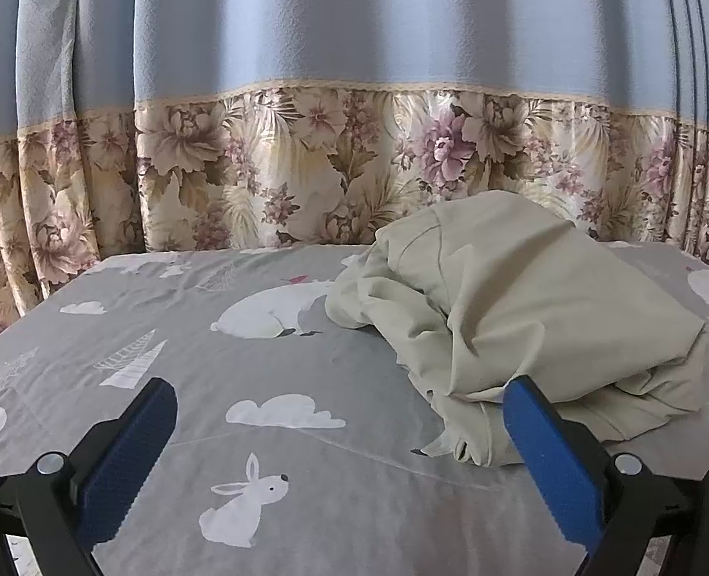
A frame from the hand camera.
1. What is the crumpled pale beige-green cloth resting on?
A grey printed bed cover
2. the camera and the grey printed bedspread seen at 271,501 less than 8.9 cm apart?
no
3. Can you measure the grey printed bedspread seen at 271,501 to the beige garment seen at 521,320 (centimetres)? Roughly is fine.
About 16 cm apart.
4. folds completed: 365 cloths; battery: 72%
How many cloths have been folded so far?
So far, 365 cloths have been folded.
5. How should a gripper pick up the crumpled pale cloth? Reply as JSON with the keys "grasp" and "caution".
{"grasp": "pinch a raised fold and lift slowly", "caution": "avoid catching the printed cover underneath"}
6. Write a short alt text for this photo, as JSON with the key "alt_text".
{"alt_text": "A crumpled pale cloth on a grey bed cover with white animal and cloud prints, in front of blue and floral curtains, seen between two gripper fingers"}
